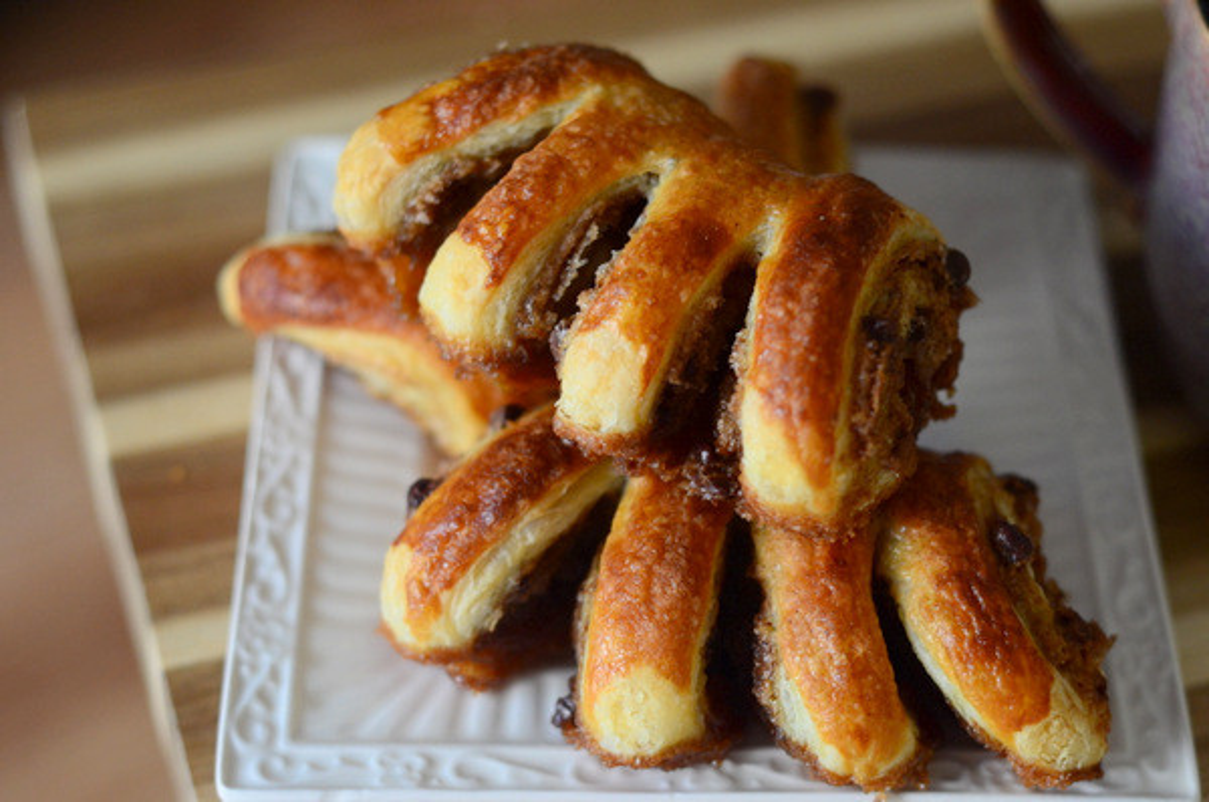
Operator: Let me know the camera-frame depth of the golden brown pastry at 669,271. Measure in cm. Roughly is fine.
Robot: 33cm.
